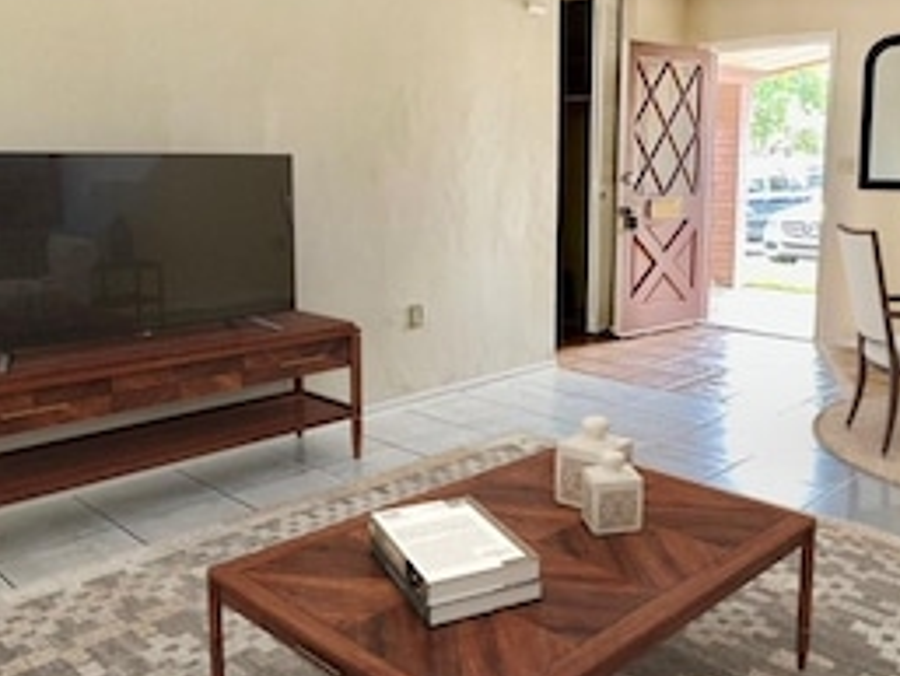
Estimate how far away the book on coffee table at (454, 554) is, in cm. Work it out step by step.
Edge pixels: (387, 574), (520, 540)
Real span ≈ 29.0 cm
Apparent span = √((520 − 387)² + (574 − 540)²) = 137 px
Focal length ≈ 920 px
Depth = focal length × real span / apparent span = 920 × 29.0 / 137 = 194.7 cm
